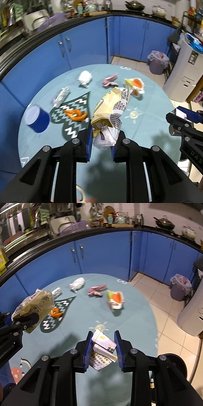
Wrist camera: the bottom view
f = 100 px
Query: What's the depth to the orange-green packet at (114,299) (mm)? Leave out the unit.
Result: 266
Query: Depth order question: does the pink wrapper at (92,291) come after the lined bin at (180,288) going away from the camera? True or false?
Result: False.
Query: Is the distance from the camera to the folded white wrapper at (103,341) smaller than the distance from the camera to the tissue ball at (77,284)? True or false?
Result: True.
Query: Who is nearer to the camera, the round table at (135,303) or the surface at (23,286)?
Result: round table at (135,303)
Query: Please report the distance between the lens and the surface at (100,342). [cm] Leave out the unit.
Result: 9.9
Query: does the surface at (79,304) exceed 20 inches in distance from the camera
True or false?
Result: False.
